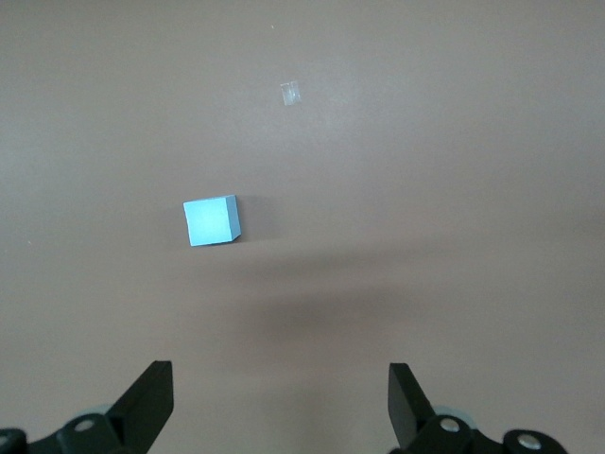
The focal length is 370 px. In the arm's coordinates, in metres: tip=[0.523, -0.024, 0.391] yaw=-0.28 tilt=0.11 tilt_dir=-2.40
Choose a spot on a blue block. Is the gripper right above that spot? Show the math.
Blue block: at (213, 218)
Where the gripper would land: (314, 223)
Error right in the image ~ -0.134 m
Error up in the image ~ 0.020 m
Image right, in the arm's axes = (cos(yaw), sin(yaw)) = (cos(-0.28), sin(-0.28)) = (0.961, -0.276)
Image up, in the arm's axes = (-sin(yaw), cos(yaw)) = (0.276, 0.961)
Move = error right * image right + error up * image up = -0.134 * (0.961, -0.276) + 0.020 * (0.276, 0.961) = (-0.123, 0.056) m
Target = tip + move = (0.523, -0.024) + (-0.123, 0.056) = (0.400, 0.032) m
Length of the move = sqrt((-0.123)**2 + 0.056**2) = 0.135 m
Lined up (within 0.02 m)? 0.135 >= 0.02, so no
